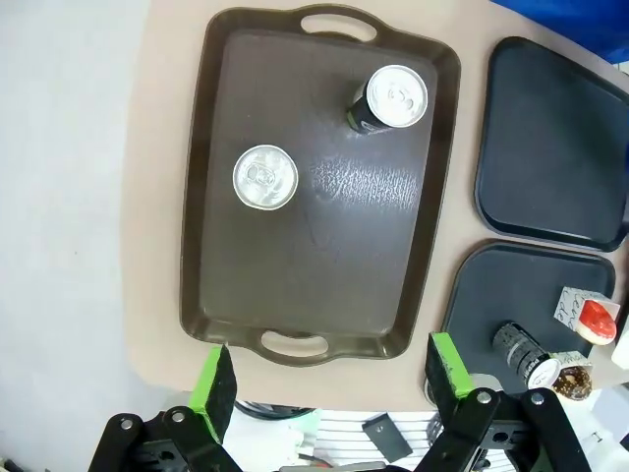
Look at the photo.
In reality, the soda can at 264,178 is 5.1cm wide.
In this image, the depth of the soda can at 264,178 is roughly 27.6cm.
